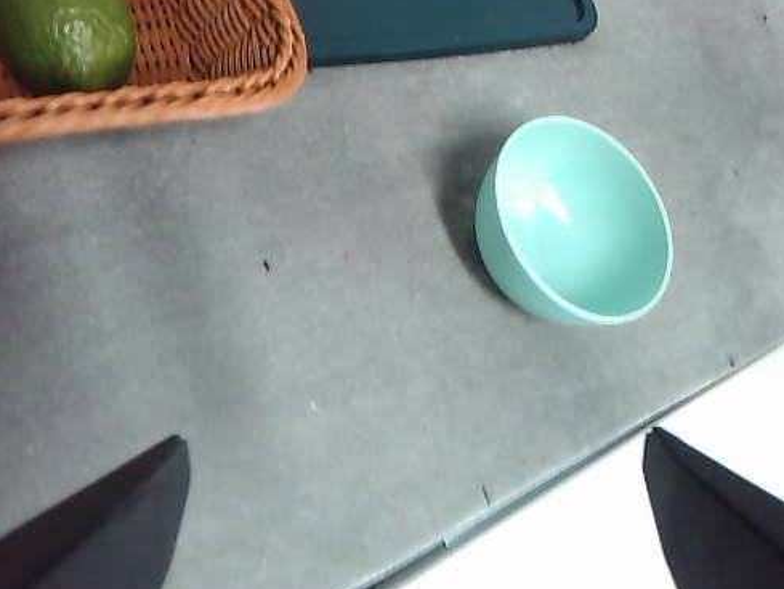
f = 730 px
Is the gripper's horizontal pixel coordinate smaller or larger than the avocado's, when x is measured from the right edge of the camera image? Smaller
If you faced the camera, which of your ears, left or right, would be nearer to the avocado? Right
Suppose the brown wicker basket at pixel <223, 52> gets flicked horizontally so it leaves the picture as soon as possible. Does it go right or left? Left
